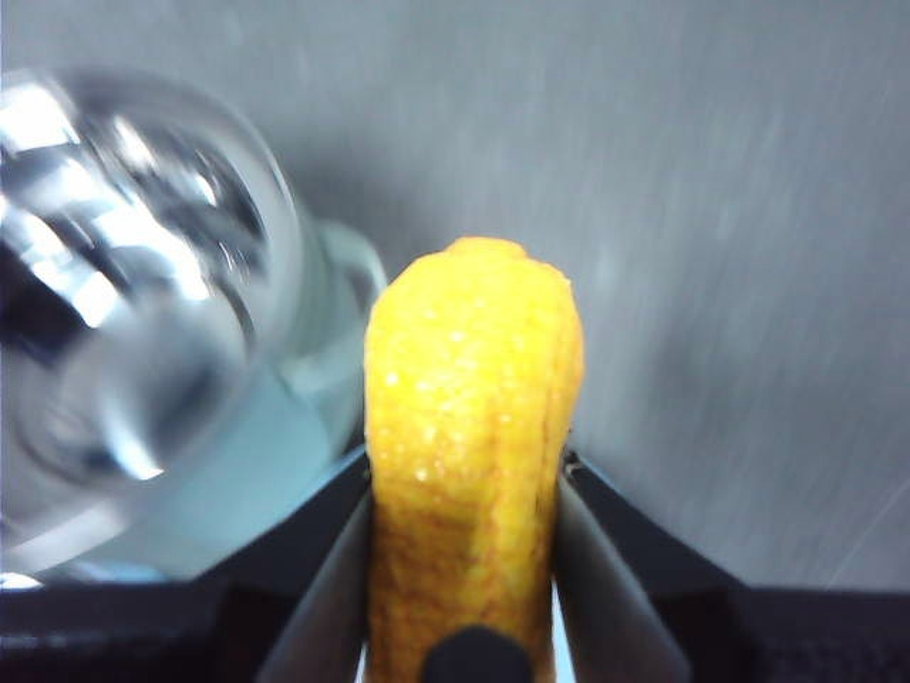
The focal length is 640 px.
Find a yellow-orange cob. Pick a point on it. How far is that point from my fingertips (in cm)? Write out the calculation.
Where the fingertips would meet: at (465, 463), depth ~ 13.4 cm
Yellow-orange cob: at (472, 443), depth ~ 9.8 cm
Ahead = object depth - fingertip depth = 9.8 - 13.4 = -3.6 cm
Right of the fingertips ~ 0.1 cm
Down from the fingertips ~ -1.0 cm
Total distance = sqrt(ahead**2 + right**2 + down**2) = sqrt((-3.6)**2 + 0.1**2 + (-1.0)**2) = 3.7 cm
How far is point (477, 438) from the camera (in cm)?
9.8
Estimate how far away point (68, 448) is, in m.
0.34
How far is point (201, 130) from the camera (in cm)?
30.1
